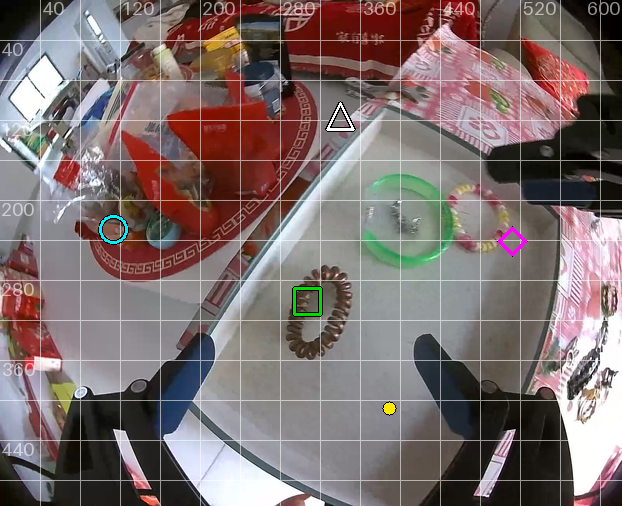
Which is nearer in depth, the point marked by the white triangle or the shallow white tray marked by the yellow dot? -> shallow white tray marked by the yellow dot
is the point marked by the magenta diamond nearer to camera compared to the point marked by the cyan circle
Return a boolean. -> True
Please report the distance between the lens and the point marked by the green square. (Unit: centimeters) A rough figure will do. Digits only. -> 16
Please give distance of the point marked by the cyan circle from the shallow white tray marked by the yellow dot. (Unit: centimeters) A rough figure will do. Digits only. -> 52
